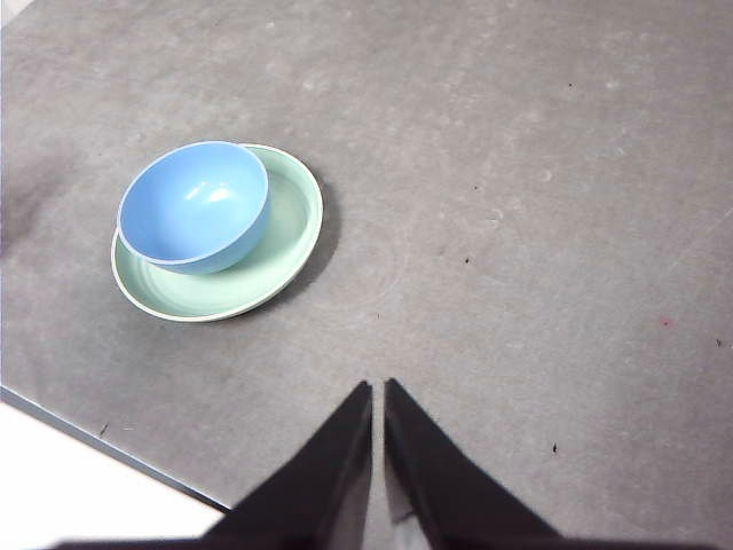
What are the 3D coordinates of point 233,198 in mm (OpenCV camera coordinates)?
(-139, -73, 505)

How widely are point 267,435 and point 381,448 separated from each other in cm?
8.9

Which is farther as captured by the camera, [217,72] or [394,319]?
[217,72]

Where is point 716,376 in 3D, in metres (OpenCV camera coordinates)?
(0.245, 0.074, 0.373)

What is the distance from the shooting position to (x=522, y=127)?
0.52 meters

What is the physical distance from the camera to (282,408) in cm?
40.7

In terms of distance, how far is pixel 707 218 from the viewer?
439mm

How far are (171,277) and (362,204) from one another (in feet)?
0.63

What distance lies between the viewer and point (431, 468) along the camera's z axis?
0.08 m

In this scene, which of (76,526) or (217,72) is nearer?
(76,526)

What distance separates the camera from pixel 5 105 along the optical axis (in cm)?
66.3

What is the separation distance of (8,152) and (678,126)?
0.73m

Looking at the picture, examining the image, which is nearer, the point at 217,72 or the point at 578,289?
the point at 578,289

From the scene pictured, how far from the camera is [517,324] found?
0.41 meters

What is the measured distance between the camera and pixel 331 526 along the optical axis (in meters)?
0.07

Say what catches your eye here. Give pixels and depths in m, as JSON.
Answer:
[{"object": "bowl", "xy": [195, 205], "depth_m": 0.506}]

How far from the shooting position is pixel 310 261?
0.47 meters

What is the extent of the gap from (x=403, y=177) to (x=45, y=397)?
0.37 metres
